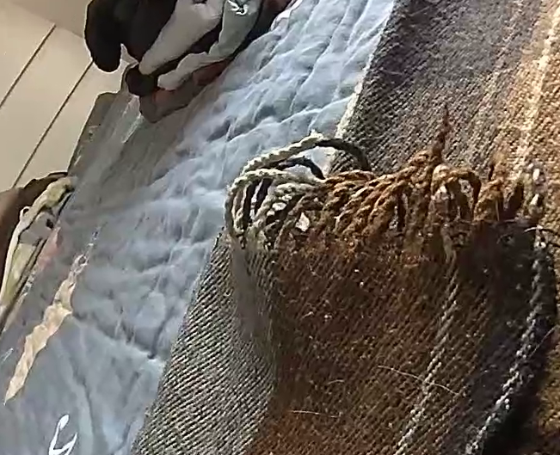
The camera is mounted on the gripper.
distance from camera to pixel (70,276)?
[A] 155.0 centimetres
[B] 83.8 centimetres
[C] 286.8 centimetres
B
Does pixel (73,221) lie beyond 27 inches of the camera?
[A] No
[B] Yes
B
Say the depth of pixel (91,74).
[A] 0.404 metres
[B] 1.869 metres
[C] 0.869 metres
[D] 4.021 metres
B
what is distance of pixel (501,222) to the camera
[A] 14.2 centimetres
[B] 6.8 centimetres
A
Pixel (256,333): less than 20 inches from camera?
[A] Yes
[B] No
A
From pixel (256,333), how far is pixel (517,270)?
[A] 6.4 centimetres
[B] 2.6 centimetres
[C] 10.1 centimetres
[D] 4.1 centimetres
C
